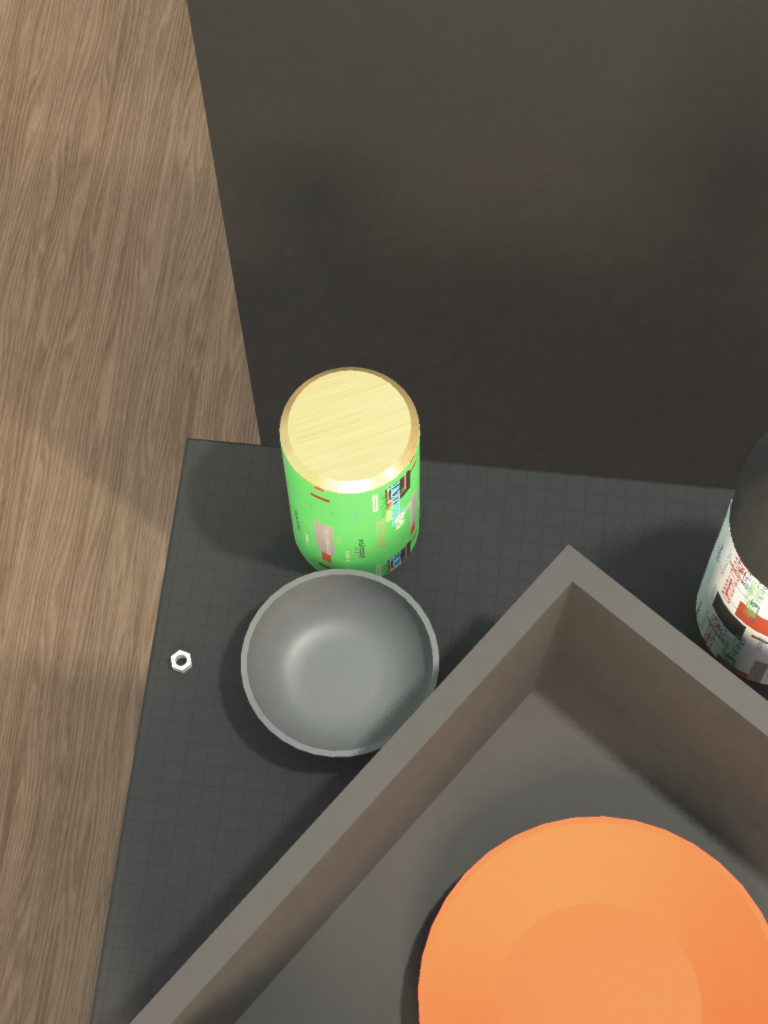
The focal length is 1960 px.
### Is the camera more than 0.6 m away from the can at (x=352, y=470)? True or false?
true

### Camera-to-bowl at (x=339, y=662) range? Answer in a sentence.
The camera is 0.999 m from the bowl at (x=339, y=662).

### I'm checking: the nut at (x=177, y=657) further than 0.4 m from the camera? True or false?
true

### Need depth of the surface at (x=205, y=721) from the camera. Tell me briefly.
Somewhere near 0.992 m.

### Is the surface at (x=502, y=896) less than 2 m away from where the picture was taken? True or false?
true

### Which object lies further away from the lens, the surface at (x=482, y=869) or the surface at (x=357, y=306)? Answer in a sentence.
The surface at (x=357, y=306) lies farther out.

